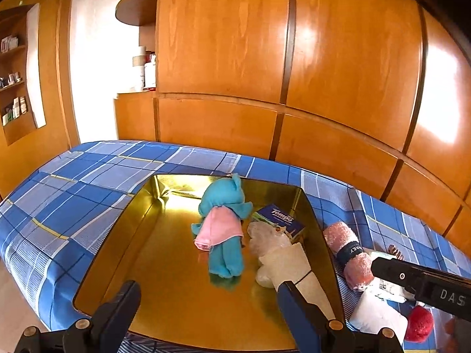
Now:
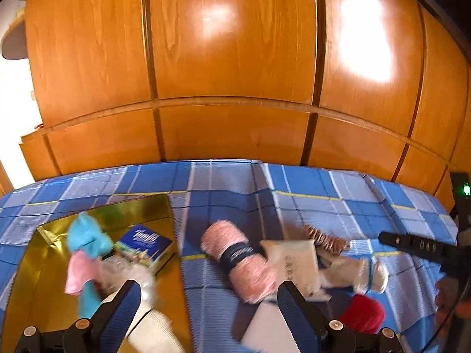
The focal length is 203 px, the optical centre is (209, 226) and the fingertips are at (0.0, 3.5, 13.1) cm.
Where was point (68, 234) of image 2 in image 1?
[209, 189]
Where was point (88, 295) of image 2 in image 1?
[235, 249]
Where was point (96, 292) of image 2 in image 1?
[241, 248]
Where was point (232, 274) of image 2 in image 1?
[349, 263]
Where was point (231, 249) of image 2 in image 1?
[351, 244]
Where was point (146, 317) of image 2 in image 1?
[309, 275]
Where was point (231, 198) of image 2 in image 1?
[335, 209]
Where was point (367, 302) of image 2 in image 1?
[424, 311]
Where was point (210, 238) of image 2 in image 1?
[334, 232]
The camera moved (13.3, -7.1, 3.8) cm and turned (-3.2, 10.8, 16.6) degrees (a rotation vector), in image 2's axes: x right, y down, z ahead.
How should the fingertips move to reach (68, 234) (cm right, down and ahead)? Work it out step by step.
Match in image 1: (209, 189)
Lens distortion: too large to triangulate
Depth by eye ≈ 24.0 cm
Right of the camera ≈ -20.2 cm
Down from the camera ≈ 1.2 cm
From the fingertips = (right, down, depth) − fingertips = (-20.2, 1.2, 24.0) − (0.0, 3.5, 13.1) = (-20.2, -2.3, 10.9) cm
Between the fingers? no
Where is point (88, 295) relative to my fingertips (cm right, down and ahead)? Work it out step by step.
Match in image 1: (235, 249)
Lens distortion: too large to triangulate
Depth by eye ≈ 20.2 cm
Right of the camera ≈ -14.5 cm
Down from the camera ≈ 8.3 cm
From the fingertips = (right, down, depth) − fingertips = (-14.5, 8.3, 20.2) − (0.0, 3.5, 13.1) = (-14.5, 4.8, 7.1) cm
Between the fingers? no
